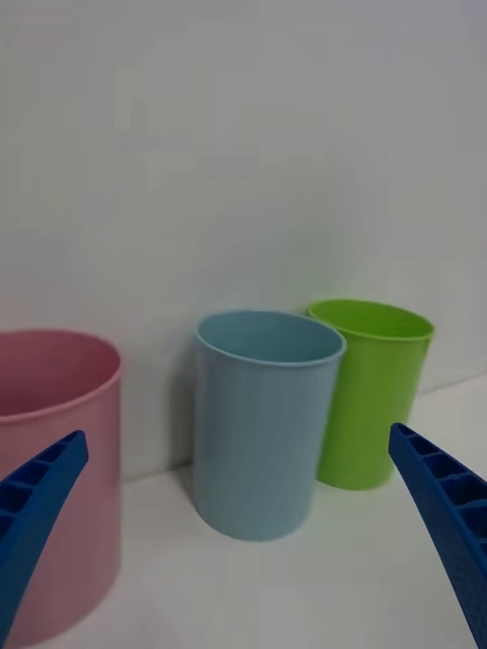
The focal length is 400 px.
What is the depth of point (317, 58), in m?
0.454
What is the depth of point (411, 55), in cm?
51.4
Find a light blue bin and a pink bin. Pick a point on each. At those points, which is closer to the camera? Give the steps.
Light blue bin: at (262, 422), depth ≈ 38.7 cm
Pink bin: at (89, 507), depth ≈ 31.9 cm
Compare the depths: 31.9 < 38.7
Closer: pink bin
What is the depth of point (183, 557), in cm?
41.5
